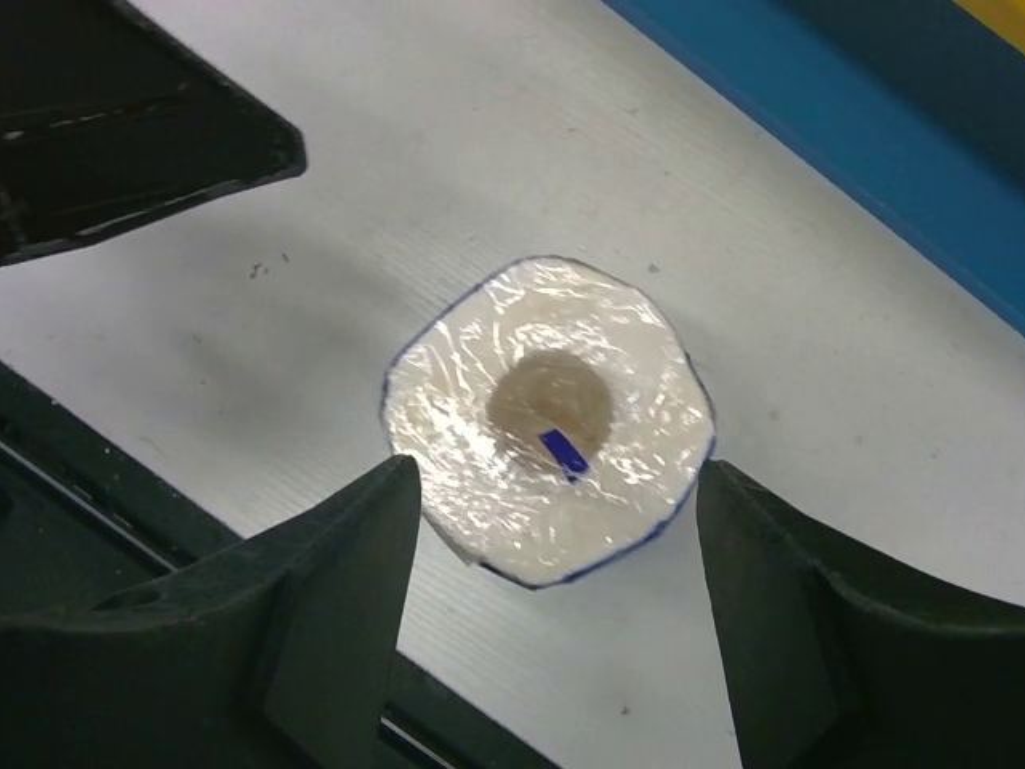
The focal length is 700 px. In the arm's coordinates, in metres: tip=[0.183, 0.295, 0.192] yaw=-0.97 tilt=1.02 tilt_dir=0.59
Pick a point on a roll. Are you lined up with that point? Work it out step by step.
Roll: at (548, 415)
Spot straight below the gripper: (557, 474)
Gap right in the picture: about -0.003 m
Gap up in the picture: about 0.019 m
Picture right, in the arm's axes = (cos(yaw), sin(yaw)) = (cos(-0.97), sin(-0.97)) = (0.565, -0.825)
Picture up, in the arm's axes = (-sin(yaw), cos(yaw)) = (0.825, 0.565)
Move = gap right * picture right + gap up * picture up = -0.003 * (0.565, -0.825) + 0.019 * (0.825, 0.565) = (0.014, 0.013) m
Target = tip + move = (0.183, 0.295) + (0.014, 0.013) = (0.197, 0.308) m
Distance to move = sqrt(0.014^2 + 0.013^2) = 0.019 m
Lined up (within 0.02 m)? 0.019 < 0.02, so yes
